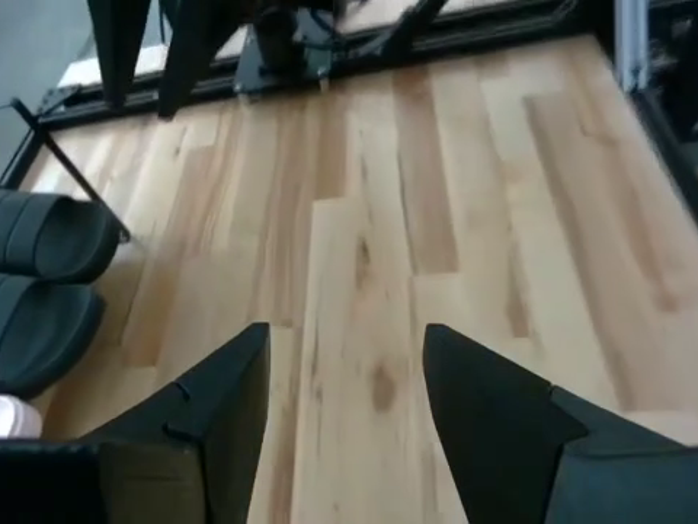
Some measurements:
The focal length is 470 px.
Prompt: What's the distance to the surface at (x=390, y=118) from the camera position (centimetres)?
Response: 54.1 cm or so.

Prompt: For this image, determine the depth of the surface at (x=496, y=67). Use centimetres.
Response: 55.8 cm or so.

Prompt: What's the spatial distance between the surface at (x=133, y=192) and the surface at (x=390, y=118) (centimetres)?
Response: The distance is about 31.6 cm.

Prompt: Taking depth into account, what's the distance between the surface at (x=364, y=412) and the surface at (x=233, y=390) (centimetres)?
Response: About 29.9 cm.

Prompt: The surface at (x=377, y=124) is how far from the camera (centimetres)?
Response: 53.8 cm or so.

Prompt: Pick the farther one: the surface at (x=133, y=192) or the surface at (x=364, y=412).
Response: The surface at (x=133, y=192).

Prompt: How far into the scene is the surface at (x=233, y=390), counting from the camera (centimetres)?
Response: Looks like 7.0 cm.

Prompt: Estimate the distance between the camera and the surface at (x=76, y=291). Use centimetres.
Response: About 37.6 cm from the camera.

